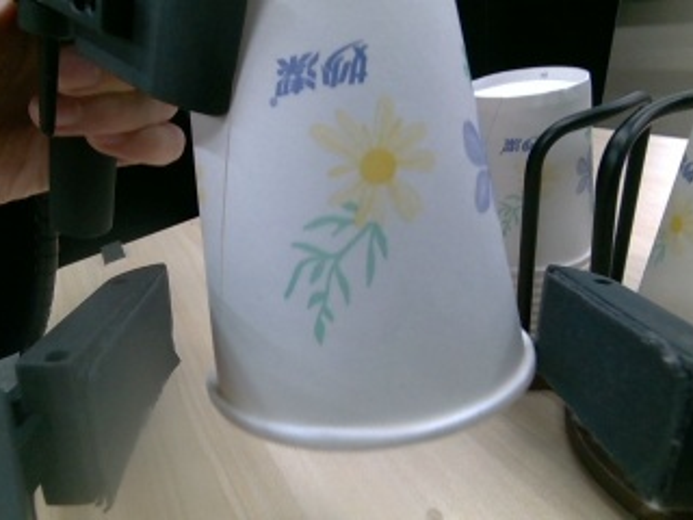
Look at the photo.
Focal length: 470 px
How much farther pixel (663, 46) is than pixel (451, 274) from the camera: 116.3 cm.
How much farther pixel (53, 139) is than pixel (377, 202) from the camera: 9.3 cm.
The distance between the lens and pixel (432, 128) is 8.2 cm.
Pixel (377, 202) and pixel (663, 46) sit about 151.1 cm from each other.
Measured from the camera, pixel (429, 126) is 8.2 cm away.
The z-distance from the camera to pixel (438, 150) is 8.3 cm.
